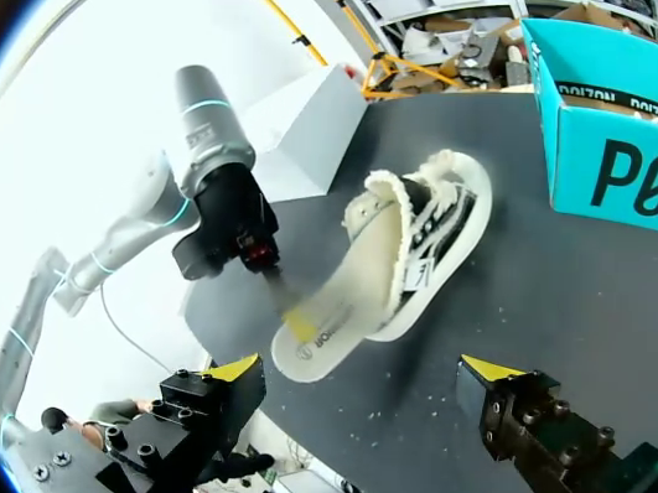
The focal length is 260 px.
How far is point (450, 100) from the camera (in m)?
0.424
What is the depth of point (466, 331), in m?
0.263
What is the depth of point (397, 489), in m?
0.219
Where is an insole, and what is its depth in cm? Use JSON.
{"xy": [345, 310], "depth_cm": 24.9}
